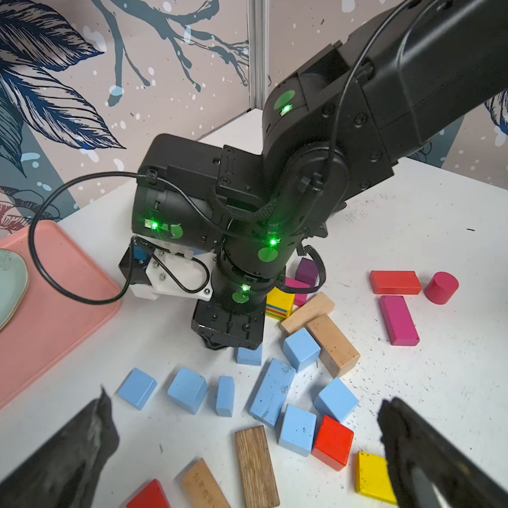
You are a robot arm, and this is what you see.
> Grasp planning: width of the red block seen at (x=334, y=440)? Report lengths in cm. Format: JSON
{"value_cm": 3}
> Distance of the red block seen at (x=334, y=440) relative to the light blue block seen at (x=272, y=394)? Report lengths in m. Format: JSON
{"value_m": 0.07}
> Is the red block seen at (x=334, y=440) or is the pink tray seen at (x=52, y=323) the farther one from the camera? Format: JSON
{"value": "pink tray"}
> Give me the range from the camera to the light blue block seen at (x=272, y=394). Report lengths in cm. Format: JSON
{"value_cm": 31}
